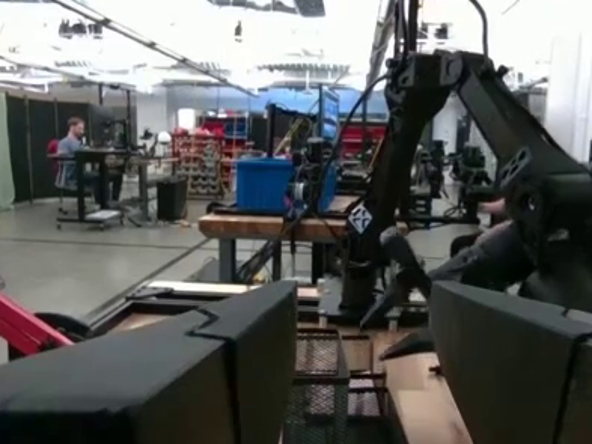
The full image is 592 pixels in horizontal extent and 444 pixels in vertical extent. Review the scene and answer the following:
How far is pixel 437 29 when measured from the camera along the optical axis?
422.1cm

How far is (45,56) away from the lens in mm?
5126

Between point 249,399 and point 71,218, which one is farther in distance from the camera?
point 71,218

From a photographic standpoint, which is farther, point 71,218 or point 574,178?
point 71,218

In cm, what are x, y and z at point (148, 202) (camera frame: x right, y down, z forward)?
(-157.8, -21.1, 535.6)

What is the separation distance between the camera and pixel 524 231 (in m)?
0.448

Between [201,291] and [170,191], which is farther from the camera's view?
[170,191]

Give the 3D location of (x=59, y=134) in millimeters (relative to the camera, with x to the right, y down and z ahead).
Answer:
(-2571, -953, 5472)

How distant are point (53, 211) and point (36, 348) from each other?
19.006 feet

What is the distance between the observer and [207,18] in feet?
16.156

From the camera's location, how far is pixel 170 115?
5.299 meters

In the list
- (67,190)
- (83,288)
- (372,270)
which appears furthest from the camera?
(67,190)

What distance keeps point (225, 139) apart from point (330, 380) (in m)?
4.891

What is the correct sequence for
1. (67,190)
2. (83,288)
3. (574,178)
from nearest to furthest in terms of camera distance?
(574,178)
(83,288)
(67,190)

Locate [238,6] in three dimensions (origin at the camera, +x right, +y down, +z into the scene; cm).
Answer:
(-56.2, -213.4, 486.7)

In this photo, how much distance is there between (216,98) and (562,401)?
5.372m

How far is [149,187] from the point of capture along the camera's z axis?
5.503 m

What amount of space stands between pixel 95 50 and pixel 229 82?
1.428 metres

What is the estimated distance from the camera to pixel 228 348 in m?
0.063

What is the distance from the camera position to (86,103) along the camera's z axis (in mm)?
5322

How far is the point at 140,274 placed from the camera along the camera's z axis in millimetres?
3812

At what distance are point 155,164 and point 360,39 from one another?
2.532 metres

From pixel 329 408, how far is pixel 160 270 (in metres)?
3.659
